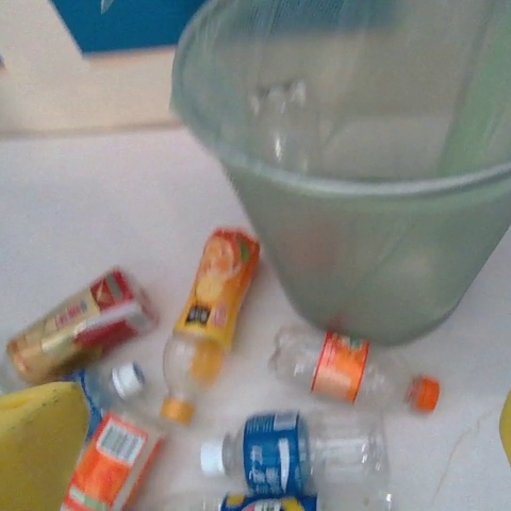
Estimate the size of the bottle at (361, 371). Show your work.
Real size ≈ 15.2 cm
Endpoints: (275, 350), (438, 391)
Apparent size = √((438 - 275)² + (391 - 350)²) = 168 px
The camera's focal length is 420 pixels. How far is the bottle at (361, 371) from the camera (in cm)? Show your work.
Depth = focal length × real size / apparent size = 420 × 15.2 / 168 = 38.0 cm
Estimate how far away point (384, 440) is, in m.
0.39
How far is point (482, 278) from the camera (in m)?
0.45
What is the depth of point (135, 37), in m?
0.54
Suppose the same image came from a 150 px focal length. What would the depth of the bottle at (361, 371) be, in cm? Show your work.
Depth = focal length × real size / apparent size = 150 × 15.2 / 168 = 13.6 cm
